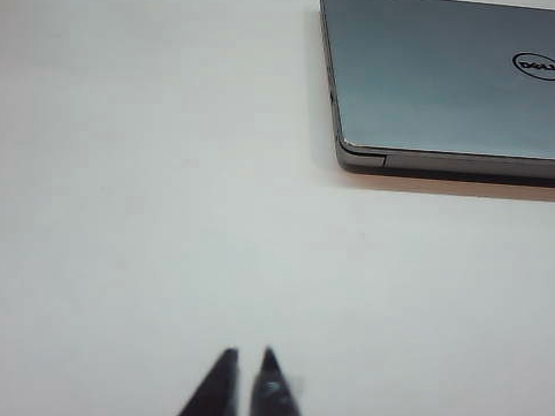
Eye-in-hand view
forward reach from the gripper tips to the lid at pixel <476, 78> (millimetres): 294
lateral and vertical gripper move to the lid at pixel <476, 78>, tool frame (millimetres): right: 132 / down: 52
